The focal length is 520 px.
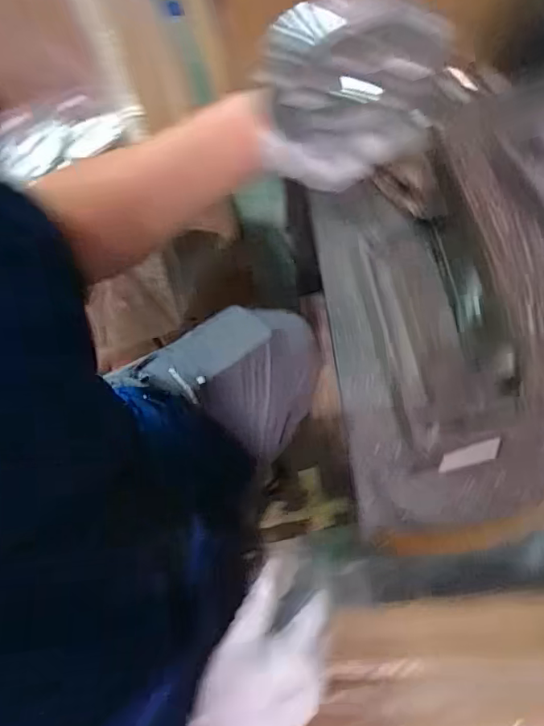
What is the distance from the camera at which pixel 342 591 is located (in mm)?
565

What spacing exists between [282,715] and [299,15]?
445mm

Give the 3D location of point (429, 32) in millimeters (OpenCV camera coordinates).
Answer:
(101, -209, 343)

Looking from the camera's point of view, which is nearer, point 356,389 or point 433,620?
point 433,620

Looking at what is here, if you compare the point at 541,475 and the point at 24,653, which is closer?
the point at 24,653

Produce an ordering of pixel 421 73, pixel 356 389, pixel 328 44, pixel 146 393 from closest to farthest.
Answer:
pixel 328 44, pixel 421 73, pixel 146 393, pixel 356 389

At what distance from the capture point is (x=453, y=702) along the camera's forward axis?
418mm

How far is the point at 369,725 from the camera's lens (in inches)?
15.98

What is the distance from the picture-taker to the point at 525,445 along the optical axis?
653 mm

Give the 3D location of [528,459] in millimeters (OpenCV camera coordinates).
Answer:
(334, 126, 653)

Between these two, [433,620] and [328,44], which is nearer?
[328,44]

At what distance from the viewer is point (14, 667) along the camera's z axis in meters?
0.397

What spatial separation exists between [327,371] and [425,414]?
0.427m

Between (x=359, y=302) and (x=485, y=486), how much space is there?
0.304 meters

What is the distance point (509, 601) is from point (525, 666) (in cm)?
6.1

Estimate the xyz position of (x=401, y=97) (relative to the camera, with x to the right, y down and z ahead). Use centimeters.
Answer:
(9.8, -19.8, 40.3)

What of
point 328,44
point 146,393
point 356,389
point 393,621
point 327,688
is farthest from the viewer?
point 356,389

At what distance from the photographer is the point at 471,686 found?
16.84 inches

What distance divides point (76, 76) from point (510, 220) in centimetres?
75.9

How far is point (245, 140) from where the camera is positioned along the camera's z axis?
1.455 feet

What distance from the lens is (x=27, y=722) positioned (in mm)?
373

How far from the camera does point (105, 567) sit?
461 mm

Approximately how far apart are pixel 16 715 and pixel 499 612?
0.422 metres
